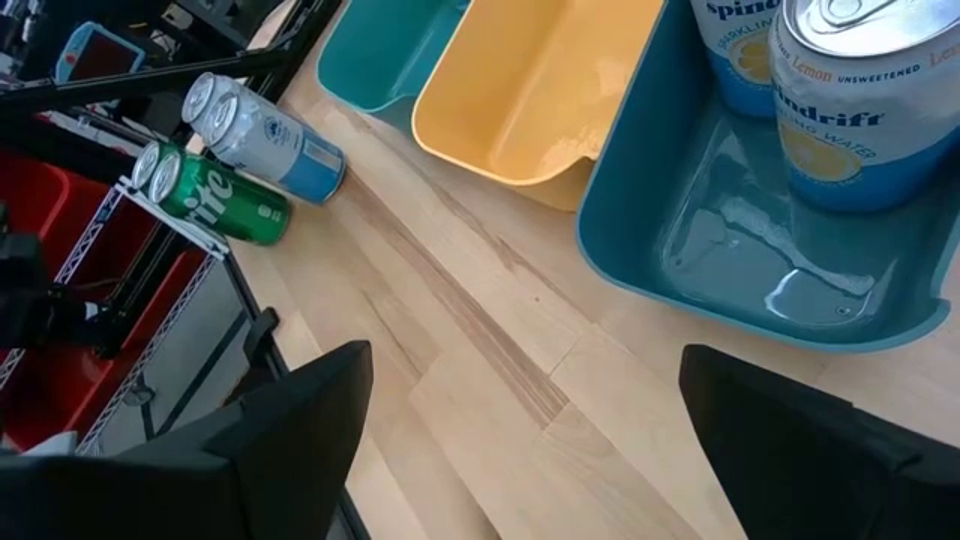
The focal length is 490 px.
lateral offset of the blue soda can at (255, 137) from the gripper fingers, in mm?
Approximately 209 millimeters to the left.

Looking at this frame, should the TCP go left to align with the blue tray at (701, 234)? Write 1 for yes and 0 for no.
0

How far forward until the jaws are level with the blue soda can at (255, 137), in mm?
Roughly 342 millimeters ahead of the tips.

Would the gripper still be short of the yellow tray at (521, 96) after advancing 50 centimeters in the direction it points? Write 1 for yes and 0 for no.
0

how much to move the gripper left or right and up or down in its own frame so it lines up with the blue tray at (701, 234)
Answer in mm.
Move the gripper 117 millimeters to the right and 22 millimeters down.

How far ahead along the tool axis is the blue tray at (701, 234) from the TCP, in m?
Something like 0.175 meters.

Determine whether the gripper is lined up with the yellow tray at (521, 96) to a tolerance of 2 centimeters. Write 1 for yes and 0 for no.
0

